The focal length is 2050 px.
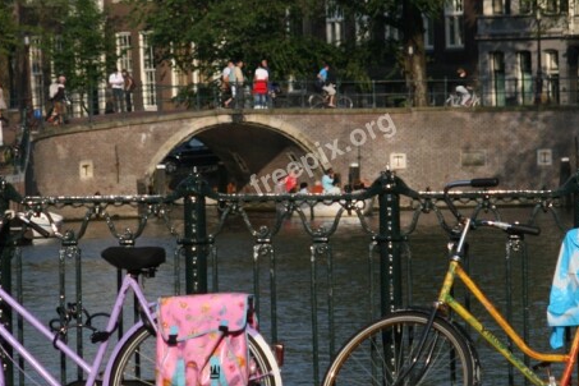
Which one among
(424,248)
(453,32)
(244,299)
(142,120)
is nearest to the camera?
(244,299)

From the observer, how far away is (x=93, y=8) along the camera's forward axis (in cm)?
6930

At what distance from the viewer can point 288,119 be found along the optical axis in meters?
60.4

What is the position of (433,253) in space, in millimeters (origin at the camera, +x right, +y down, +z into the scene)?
(2725, 1146, 38590)

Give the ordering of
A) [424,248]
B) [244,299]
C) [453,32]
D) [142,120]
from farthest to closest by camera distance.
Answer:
[453,32]
[142,120]
[424,248]
[244,299]

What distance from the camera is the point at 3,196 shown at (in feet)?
32.2

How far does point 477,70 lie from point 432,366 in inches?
2470

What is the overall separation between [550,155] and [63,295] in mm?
50716

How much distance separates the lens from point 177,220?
52266 mm

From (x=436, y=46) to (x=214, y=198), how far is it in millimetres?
62854

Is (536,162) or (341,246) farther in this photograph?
(536,162)

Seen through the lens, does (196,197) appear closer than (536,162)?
Yes

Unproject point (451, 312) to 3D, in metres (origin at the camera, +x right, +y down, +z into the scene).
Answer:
(0.74, 0.54, 9.31)

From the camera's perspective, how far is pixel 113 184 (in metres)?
59.4

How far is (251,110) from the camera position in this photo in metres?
60.0

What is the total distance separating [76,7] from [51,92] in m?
8.76

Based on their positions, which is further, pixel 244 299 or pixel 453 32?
pixel 453 32

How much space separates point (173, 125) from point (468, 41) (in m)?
15.7

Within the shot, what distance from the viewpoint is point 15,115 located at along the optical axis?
69.9 m

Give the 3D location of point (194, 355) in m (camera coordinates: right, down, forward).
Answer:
(-0.42, 0.73, 9.13)

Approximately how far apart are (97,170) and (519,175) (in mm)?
12393

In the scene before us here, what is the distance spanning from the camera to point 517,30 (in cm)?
7024

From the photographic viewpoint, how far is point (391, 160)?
2373 inches
